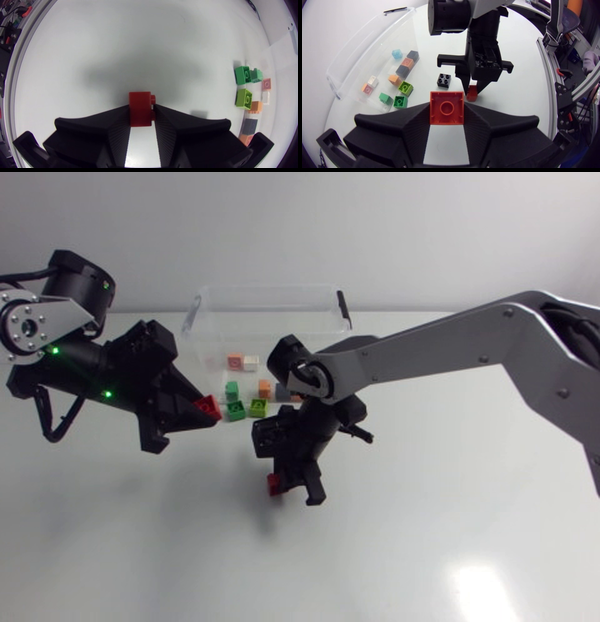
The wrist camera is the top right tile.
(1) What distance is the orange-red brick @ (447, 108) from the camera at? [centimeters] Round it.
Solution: Maybe 10 cm.
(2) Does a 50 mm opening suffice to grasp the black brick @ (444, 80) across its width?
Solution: Yep.
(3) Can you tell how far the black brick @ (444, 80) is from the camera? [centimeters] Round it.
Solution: I'd estimate 28 cm.
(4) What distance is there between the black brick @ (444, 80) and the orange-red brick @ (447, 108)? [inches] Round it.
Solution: 7 in or so.
